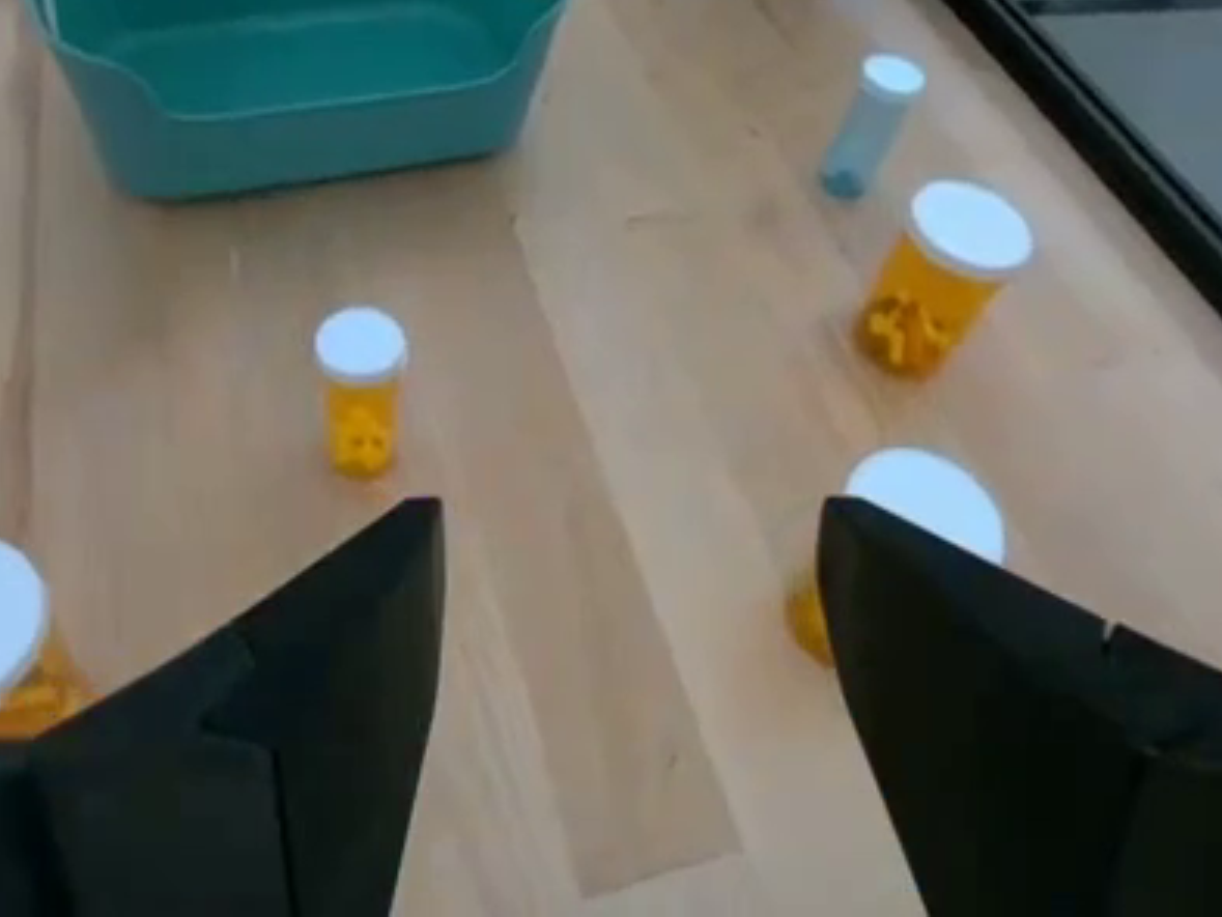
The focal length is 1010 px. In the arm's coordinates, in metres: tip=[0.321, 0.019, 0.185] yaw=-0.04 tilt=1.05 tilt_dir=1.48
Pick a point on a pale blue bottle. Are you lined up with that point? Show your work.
Pale blue bottle: at (890, 76)
Where the gripper would land, going straight down: below the picture
Offset right in the picture ≈ 0.153 m
Offset up in the picture ≈ 0.306 m
Picture right, in the arm's axes = (cos(yaw), sin(yaw)) = (cos(-0.04), sin(-0.04)) = (0.999, -0.040)
Picture up, in the arm's axes = (-sin(yaw), cos(yaw)) = (0.040, 0.999)
Move = offset right × picture right + offset up × picture up = 0.153 × (0.999, -0.040) + 0.306 × (0.040, 0.999) = (0.165, 0.300) m
Target = tip + move = (0.321, 0.019) + (0.165, 0.300) = (0.486, 0.319) m
Distance to move = √(0.165² + 0.300²) = 0.342 m
Lined up (within 0.02 m)? 0.342 ≥ 0.02, so no
